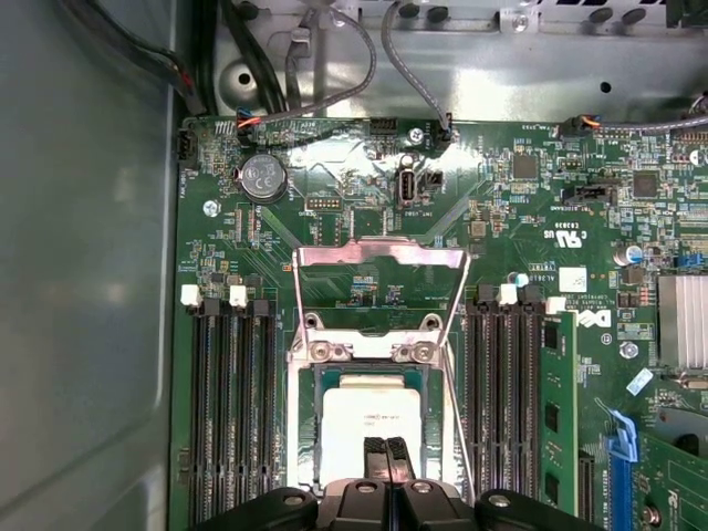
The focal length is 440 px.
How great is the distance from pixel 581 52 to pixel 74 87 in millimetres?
229

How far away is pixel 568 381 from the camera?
0.174m

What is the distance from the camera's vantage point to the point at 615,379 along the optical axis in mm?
203

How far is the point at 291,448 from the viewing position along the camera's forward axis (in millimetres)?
197

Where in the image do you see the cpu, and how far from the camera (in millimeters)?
(354, 413), 191 millimeters

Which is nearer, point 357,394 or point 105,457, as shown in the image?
point 105,457

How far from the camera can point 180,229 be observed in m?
0.202

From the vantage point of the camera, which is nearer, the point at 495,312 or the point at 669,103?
the point at 495,312

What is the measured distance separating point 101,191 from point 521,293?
0.547 ft

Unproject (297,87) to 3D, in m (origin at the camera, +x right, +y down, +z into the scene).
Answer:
(-0.028, -0.094, 0.223)

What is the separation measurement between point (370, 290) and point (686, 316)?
0.142 meters

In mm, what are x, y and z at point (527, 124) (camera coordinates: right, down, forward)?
(83, -70, 208)

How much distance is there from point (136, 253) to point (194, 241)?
0.034m

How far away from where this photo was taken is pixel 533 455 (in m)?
0.197

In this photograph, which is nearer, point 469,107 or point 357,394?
point 357,394

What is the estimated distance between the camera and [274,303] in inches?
7.85

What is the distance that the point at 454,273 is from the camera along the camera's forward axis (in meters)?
0.204

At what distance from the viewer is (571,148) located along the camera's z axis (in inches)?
8.17

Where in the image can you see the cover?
(378,254)
